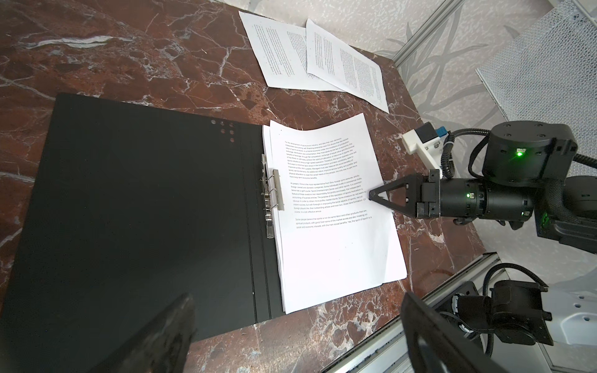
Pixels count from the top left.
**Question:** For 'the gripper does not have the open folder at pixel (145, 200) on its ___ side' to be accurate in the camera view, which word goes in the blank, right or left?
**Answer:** right

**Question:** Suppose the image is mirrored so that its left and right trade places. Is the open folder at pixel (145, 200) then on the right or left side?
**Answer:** right

